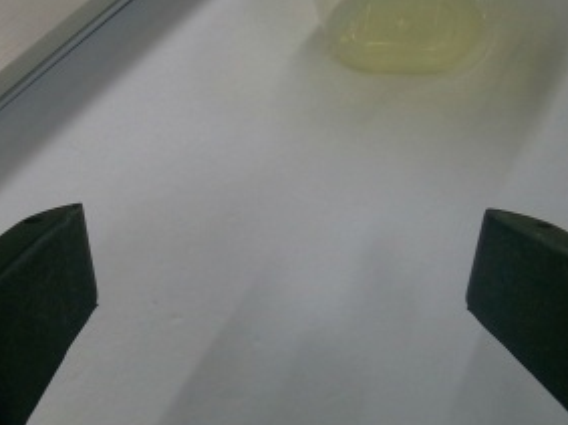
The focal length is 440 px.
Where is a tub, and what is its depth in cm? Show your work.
Position in the image: (403, 29)
Edges: (325, 35), (482, 35)
Size in pixels = 482 − 325 = 157 px
Actual size ≈ 7.0 cm
Depth = focal length × actual size ÷ size in pixels = 440 × 7.0 ÷ 157 = 19.6 cm
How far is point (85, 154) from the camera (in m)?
0.19
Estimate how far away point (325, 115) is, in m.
0.18
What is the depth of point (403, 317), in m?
0.14
